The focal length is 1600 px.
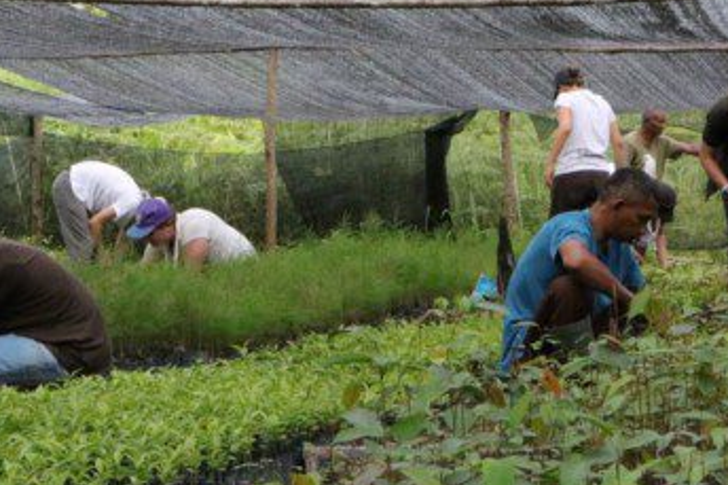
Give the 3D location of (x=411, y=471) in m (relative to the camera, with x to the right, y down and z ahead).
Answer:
(0.08, 0.39, 2.75)

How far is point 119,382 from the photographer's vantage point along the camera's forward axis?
5.56 metres

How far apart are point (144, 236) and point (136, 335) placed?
1512mm

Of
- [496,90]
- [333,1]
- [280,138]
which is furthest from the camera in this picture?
[280,138]

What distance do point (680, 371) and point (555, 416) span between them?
984mm

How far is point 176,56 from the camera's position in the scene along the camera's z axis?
1083 cm

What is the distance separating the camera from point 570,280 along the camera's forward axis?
5572 millimetres

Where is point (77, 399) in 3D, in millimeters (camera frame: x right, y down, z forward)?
(-872, 474, 4913)

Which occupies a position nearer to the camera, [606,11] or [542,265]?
[542,265]

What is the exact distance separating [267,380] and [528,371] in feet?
5.53

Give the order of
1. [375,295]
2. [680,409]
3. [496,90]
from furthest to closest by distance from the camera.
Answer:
[496,90] > [375,295] > [680,409]

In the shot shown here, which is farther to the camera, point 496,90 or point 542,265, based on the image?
point 496,90

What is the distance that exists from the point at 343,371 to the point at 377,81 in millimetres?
5612

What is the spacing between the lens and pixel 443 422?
4399mm

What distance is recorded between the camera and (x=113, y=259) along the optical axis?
30.6 ft

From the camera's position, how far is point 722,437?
10.4 ft

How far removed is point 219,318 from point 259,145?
47.8ft

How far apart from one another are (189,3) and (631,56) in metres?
4.19

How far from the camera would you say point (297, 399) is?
520 cm

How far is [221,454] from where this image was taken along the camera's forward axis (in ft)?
15.1

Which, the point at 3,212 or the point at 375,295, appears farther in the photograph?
the point at 3,212

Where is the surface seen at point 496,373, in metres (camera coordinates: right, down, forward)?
(0.39, 0.38, 4.73)

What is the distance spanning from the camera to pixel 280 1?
738cm
